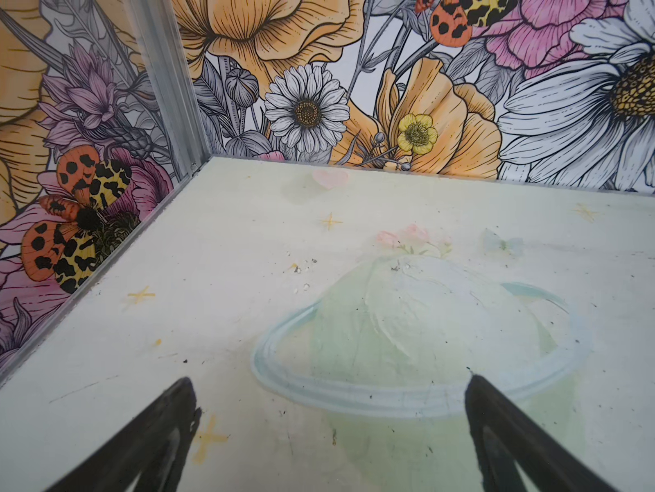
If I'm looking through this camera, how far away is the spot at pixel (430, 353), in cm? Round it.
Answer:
It's about 22cm away.
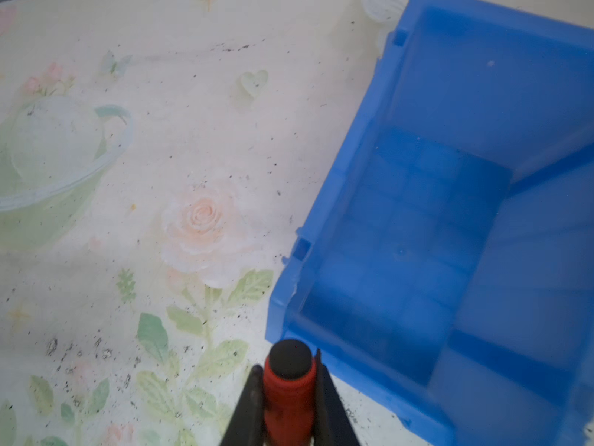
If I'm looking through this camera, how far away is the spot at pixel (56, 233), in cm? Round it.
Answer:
It's about 28cm away.
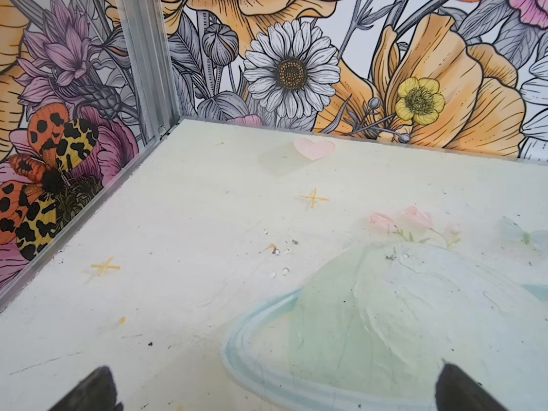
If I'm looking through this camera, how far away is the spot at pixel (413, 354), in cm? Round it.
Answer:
It's about 22cm away.
